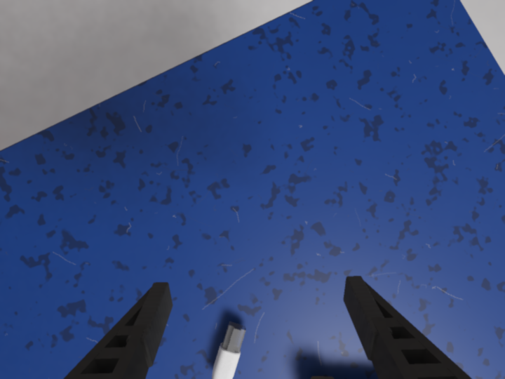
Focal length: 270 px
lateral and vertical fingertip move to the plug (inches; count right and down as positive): -0.7, 3.4
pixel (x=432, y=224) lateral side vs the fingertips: right
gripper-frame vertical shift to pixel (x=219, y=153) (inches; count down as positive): -1.1
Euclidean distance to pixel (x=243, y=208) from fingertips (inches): 3.5
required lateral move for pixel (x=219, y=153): left
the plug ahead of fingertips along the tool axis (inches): 1.4
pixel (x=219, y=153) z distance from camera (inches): 7.7
